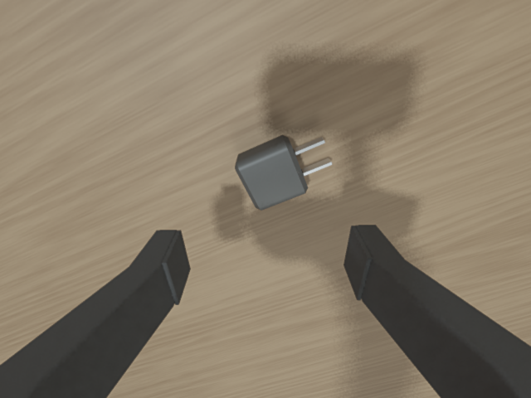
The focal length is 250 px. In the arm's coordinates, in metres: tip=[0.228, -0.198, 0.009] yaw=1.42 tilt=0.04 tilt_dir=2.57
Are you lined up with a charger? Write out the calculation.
Charger: at (275, 171)
Where the gripper would land: (263, 194)
Offset right in the picture: about 0.006 m
Offset up in the picture: about 0.013 m
Picture right, in the arm's axes = (cos(yaw), sin(yaw)) = (cos(1.42), sin(1.42)) = (0.150, 0.989)
Picture up, in the arm's axes = (-sin(yaw), cos(yaw)) = (-0.989, 0.150)
Move = offset right * picture right + offset up * picture up = 0.006 * (0.150, 0.989) + 0.013 * (-0.989, 0.150) = (-0.012, 0.008) m
New position = tip + move = (0.228, -0.198) + (-0.012, 0.008) = (0.216, -0.190) m
Distance to move = sqrt((-0.012)^2 + 0.008^2) = 0.014 m
Lined up (within 0.02 m)? 0.014 < 0.02, so yes
